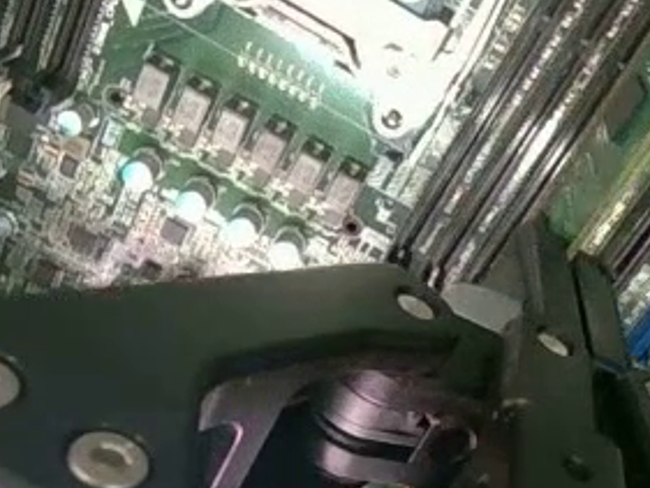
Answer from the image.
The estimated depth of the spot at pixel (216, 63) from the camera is 23 cm.
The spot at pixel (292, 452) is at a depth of 11 cm.
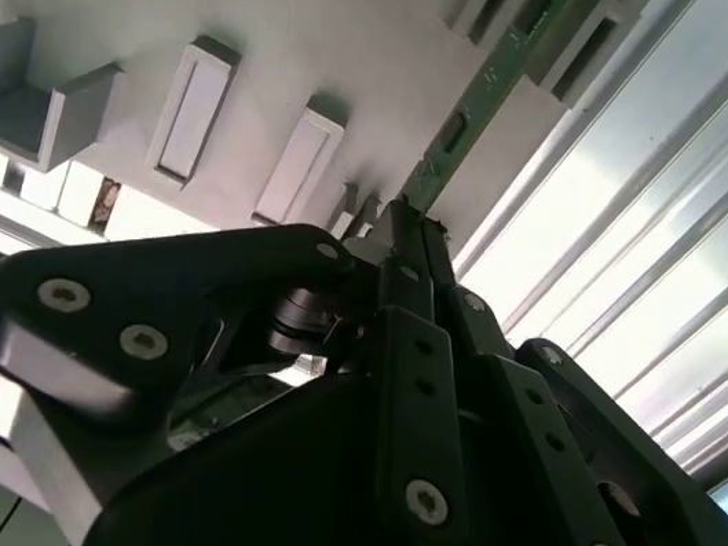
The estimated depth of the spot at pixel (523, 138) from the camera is 22 cm.
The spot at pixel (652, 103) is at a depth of 22 cm.
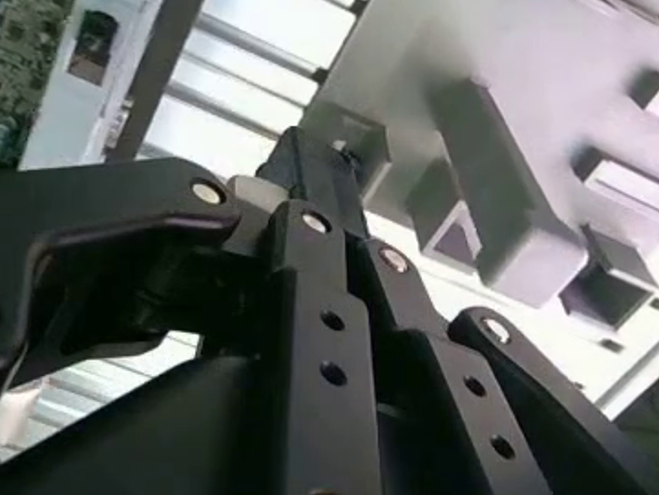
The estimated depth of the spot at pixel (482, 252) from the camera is 27 cm.
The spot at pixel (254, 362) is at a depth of 9 cm.
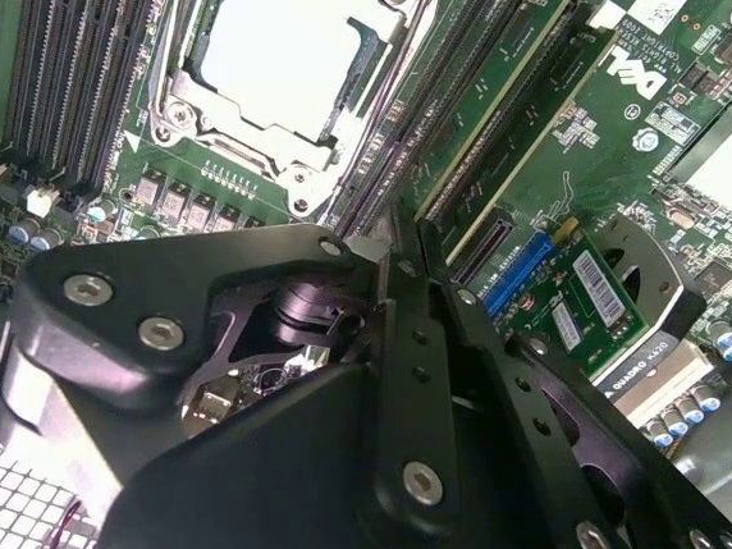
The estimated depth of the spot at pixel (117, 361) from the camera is 7 cm.
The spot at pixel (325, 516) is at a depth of 6 cm.
